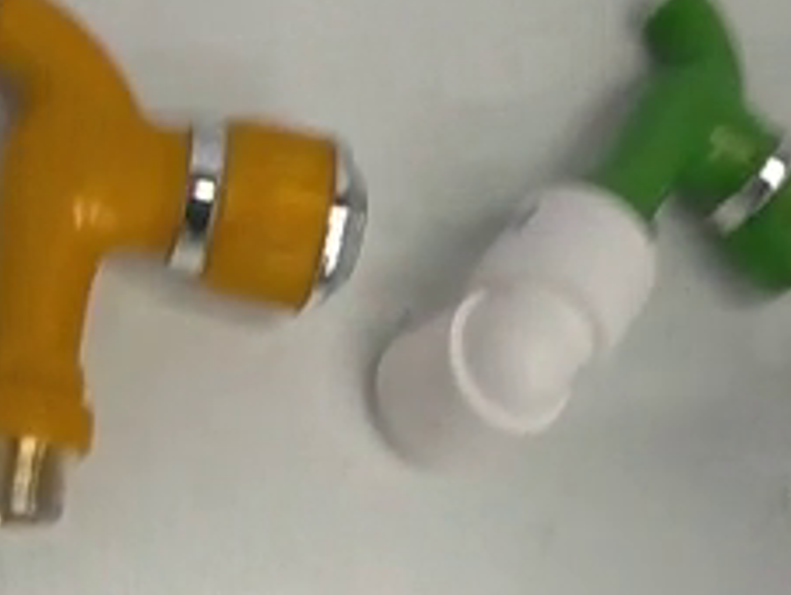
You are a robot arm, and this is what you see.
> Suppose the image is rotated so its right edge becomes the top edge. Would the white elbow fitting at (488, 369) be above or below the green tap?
Below
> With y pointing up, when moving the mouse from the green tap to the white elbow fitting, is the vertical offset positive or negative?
Negative
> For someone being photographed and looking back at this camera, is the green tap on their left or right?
Left
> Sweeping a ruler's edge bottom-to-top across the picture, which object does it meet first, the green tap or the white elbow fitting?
The white elbow fitting
